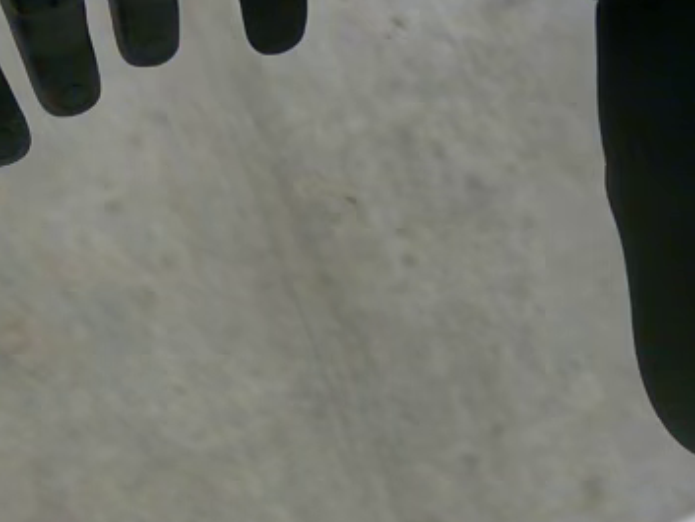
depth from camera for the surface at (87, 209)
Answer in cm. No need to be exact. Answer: ~66 centimeters
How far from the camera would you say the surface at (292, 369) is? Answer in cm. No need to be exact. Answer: ~69 centimeters
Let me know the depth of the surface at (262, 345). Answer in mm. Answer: ~689 millimeters
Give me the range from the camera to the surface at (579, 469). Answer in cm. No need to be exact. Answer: ~77 centimeters
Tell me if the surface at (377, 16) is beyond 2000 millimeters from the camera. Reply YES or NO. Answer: NO
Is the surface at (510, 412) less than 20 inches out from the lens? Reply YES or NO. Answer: NO
